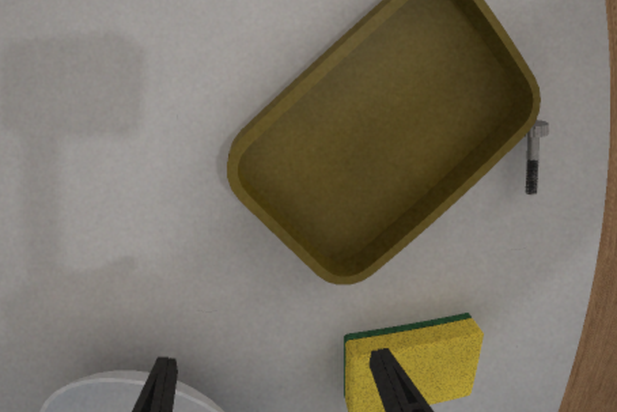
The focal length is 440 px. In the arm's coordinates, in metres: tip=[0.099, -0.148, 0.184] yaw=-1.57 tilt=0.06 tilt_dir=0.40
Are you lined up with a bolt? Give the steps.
Bolt: at (533, 154)
Where the gripper would land: (262, 214)
Error right in the picture ≈ 0.159 m
Error up in the picture ≈ 0.039 m
Picture right, in the arm's axes = (cos(yaw), sin(yaw)) = (cos(-1.57), sin(-1.57)) = (0.001, -1.000)
Picture up, in the arm's axes = (-sin(yaw), cos(yaw)) = (1.000, 0.001)
Move = error right × picture right + error up × picture up = 0.159 × (0.001, -1.000) + 0.039 × (1.000, 0.001) = (0.039, -0.159) m
Goal = tip + move = (0.099, -0.148) + (0.039, -0.159) = (0.138, -0.307) m
Length of the move = √(0.039² + (-0.159)²) = 0.164 m
Lined up (within 0.02 m)? 0.164 ≥ 0.02, so no
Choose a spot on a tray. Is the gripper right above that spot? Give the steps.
Tray: at (386, 128)
Where the gripper would land: (262, 214)
Error right in the picture ≈ 0.067 m
Error up in the picture ≈ 0.050 m
Picture right, in the arm's axes = (cos(yaw), sin(yaw)) = (cos(-1.57), sin(-1.57)) = (0.001, -1.000)
Picture up, in the arm's axes = (-sin(yaw), cos(yaw)) = (1.000, 0.001)
Move = error right × picture right + error up × picture up = 0.067 × (0.001, -1.000) + 0.050 × (1.000, 0.001) = (0.050, -0.067) m
Goal = tip + move = (0.099, -0.148) + (0.050, -0.067) = (0.149, -0.215) m
Length of the move = √(0.050² + (-0.067)²) = 0.084 m
Lined up (within 0.02 m)? 0.084 ≥ 0.02, so no
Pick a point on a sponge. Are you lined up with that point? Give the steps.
Sponge: at (423, 356)
Where the gripper would land: (262, 214)
Error right in the picture ≈ 0.100 m
Error up in the picture ≈ -0.087 m
Picture right, in the arm's axes = (cos(yaw), sin(yaw)) = (cos(-1.57), sin(-1.57)) = (0.001, -1.000)
Picture up, in the arm's axes = (-sin(yaw), cos(yaw)) = (1.000, 0.001)
Move = error right × picture right + error up × picture up = 0.100 × (0.001, -1.000) + (-0.087) × (1.000, 0.001) = (-0.087, -0.100) m
Goal = tip + move = (0.099, -0.148) + (-0.087, -0.100) = (0.012, -0.248) m
Length of the move = √((-0.087)² + (-0.100)²) = 0.133 m
Lined up (within 0.02 m)? 0.133 ≥ 0.02, so no
